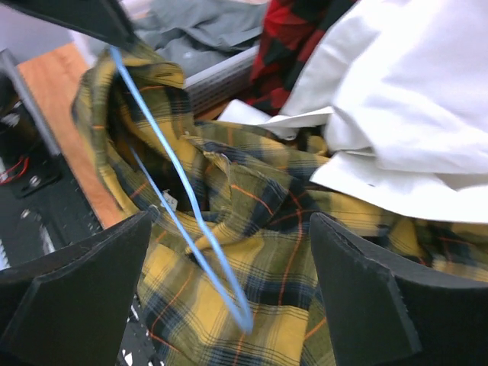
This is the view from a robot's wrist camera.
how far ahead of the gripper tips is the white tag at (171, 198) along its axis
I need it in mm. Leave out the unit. 132
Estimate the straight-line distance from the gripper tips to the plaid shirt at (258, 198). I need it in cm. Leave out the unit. 12.8
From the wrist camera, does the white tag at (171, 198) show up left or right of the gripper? left
